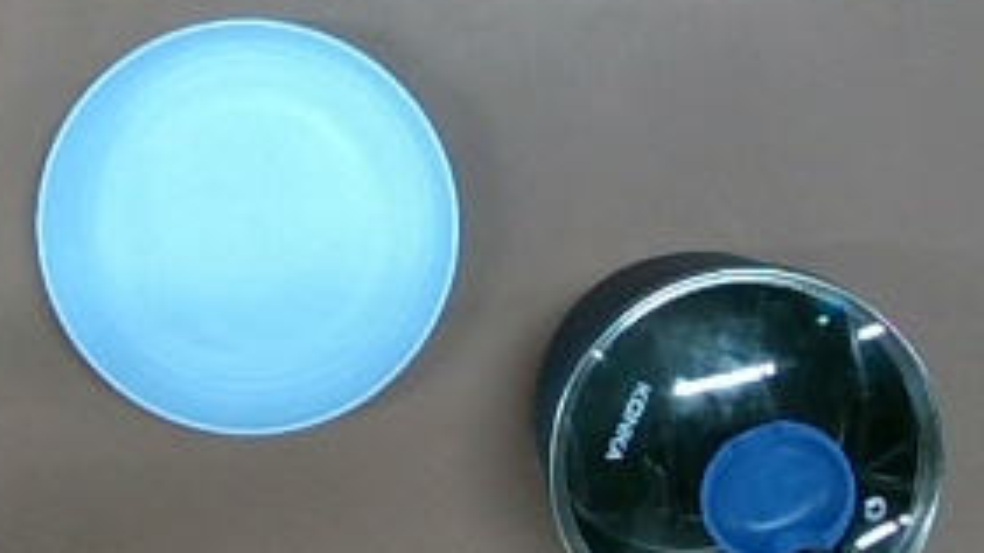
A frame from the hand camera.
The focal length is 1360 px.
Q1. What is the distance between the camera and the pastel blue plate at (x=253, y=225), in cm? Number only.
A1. 65.9

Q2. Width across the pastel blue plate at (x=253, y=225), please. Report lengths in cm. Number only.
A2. 20.1

